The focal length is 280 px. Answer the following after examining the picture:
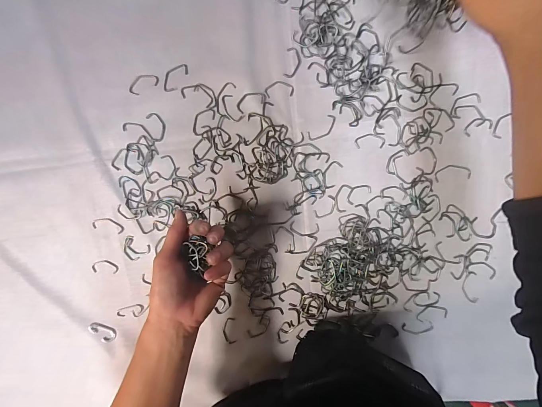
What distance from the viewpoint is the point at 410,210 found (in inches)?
13.94

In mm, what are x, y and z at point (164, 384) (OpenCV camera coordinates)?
(-102, 173, 266)

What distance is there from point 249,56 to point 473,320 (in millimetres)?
440

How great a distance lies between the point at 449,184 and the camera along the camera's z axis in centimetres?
34.9

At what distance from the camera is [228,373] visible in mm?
391

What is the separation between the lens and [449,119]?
337mm

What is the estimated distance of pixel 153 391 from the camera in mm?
262

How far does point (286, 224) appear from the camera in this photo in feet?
1.188

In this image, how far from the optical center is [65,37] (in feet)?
1.090

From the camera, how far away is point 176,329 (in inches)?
10.69

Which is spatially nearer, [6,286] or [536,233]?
[536,233]

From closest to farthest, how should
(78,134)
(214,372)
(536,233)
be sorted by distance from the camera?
(536,233), (78,134), (214,372)

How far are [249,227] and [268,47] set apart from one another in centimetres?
22.1

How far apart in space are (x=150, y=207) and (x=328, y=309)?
0.272 meters

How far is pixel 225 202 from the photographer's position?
0.361m

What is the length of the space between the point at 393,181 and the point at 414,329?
0.202 meters

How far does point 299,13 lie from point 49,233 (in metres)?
0.416

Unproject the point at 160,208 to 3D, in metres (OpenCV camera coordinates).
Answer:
(-0.145, 0.006, 0.364)

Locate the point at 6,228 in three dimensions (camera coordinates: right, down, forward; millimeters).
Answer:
(-349, 33, 366)

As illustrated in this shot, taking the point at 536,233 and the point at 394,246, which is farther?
the point at 394,246

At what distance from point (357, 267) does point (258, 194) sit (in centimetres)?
16.0

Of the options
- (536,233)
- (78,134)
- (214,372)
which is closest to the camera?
(536,233)
